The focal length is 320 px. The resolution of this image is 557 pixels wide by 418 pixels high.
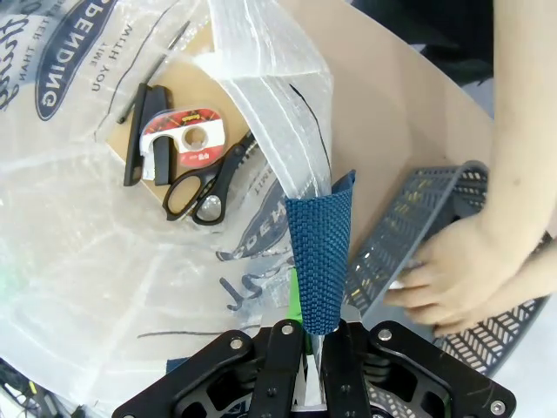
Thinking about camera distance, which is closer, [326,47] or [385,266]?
[385,266]

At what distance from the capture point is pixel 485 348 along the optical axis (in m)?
0.32

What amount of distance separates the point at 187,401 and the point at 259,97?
98mm

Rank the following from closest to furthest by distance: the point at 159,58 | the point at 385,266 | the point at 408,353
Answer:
the point at 408,353 → the point at 385,266 → the point at 159,58

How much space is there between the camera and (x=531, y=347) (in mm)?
424

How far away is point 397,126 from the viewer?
0.36 m

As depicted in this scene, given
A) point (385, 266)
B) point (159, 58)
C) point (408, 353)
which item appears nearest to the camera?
point (408, 353)

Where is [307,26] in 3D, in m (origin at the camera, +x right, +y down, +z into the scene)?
(0.035, -0.230, 0.337)

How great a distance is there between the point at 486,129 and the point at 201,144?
1.235 ft

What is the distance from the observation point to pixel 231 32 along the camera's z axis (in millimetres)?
92

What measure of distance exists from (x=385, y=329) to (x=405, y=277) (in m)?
0.21

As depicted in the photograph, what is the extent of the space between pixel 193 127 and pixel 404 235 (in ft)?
0.79

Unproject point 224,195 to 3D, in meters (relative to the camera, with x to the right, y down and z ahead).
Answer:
(-0.061, -0.021, 0.352)

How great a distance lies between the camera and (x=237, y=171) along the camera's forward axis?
1.145 feet

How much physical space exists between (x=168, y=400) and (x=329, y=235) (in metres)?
0.07

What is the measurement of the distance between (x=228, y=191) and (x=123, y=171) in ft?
0.45

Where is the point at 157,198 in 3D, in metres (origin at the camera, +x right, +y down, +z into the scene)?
(-0.151, -0.020, 0.371)

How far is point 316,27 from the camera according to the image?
1.107 ft

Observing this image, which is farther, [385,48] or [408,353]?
[385,48]

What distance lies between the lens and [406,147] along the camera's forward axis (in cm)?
36.7

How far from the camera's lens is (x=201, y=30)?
33.4 cm

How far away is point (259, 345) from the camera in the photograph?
10.4 centimetres

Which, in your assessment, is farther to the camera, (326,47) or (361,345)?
(326,47)
